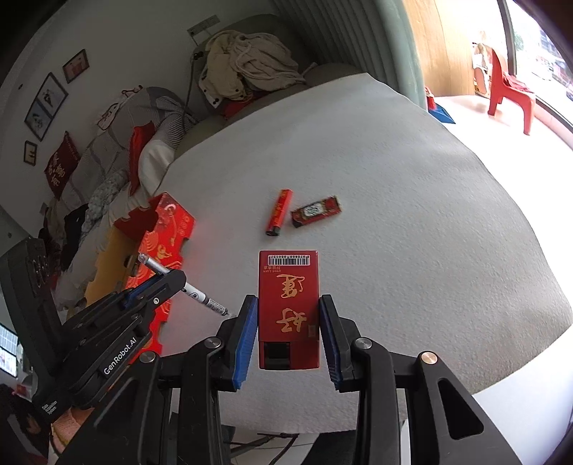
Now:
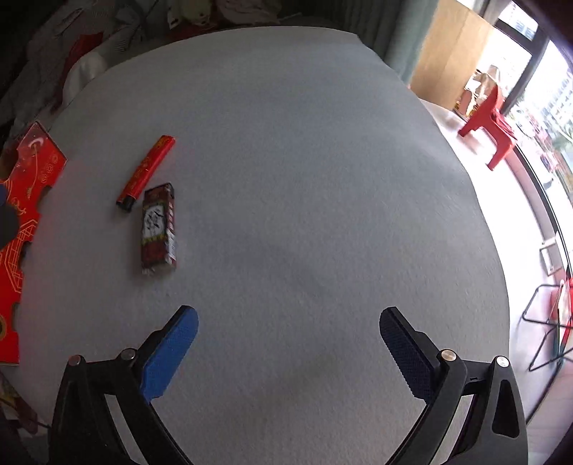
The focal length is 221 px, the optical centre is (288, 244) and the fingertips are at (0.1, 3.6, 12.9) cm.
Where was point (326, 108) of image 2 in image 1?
[372, 146]
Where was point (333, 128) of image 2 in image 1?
[381, 158]
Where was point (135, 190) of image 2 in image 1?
[278, 222]
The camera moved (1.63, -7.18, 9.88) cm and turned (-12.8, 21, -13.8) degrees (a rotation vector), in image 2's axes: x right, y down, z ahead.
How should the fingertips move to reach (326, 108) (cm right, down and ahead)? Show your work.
In image 1: (372, 146)
Lens distortion: too large to triangulate
Depth by eye ≈ 22.7 cm
Right of the camera ≈ 4.5 cm
Down from the camera ≈ -16.3 cm
Offset = (right, down, depth) - fingertips = (4.5, -16.3, 22.7) - (0.1, 3.6, 12.9) = (4.4, -19.9, 9.8) cm
Would closing now pinch that exact spot? no
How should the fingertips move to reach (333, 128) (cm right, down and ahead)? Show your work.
In image 1: (381, 158)
Lens distortion: too large to triangulate
Depth by eye ≈ 21.3 cm
Right of the camera ≈ 4.9 cm
Down from the camera ≈ -12.5 cm
Offset = (right, down, depth) - fingertips = (4.9, -12.5, 21.3) - (0.1, 3.6, 12.9) = (4.8, -16.1, 8.4) cm
Would closing now pinch that exact spot? no
